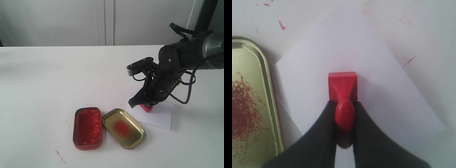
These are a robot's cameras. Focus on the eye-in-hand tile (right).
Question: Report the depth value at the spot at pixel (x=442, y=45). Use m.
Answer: roughly 0.167 m

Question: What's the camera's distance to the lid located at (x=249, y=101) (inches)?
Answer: roughly 6.2 in

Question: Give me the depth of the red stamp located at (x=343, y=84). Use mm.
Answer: roughly 107 mm

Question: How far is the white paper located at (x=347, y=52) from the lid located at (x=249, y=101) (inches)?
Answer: roughly 3.9 in

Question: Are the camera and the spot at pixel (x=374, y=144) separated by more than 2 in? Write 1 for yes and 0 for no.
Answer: 1

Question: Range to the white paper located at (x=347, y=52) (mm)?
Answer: roughly 160 mm

